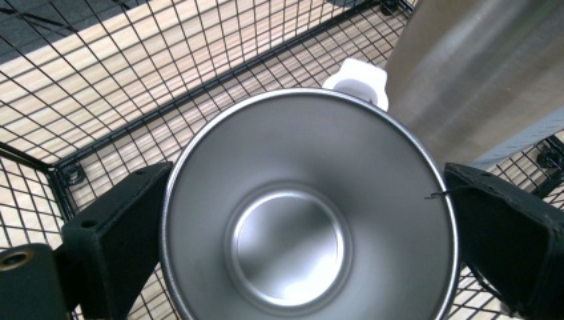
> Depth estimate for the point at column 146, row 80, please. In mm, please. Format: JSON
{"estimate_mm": 228}
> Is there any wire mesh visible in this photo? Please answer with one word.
Yes
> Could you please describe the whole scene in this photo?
A round, silvery object with a raised ring at its centre fills the middle of the view, with dark gripper fingers on either side of it. Behind it is a black wire-mesh basket or cage, with a small white object and a large, shiny silver object nearby. Pale, wood-like surfaces can be seen through the mesh.
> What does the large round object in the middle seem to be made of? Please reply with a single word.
Metal
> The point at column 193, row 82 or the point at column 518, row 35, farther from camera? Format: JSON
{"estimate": "point at column 193, row 82"}
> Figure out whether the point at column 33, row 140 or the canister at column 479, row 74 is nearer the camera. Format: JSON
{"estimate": "canister at column 479, row 74"}
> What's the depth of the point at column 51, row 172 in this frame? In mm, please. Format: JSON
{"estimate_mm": 196}
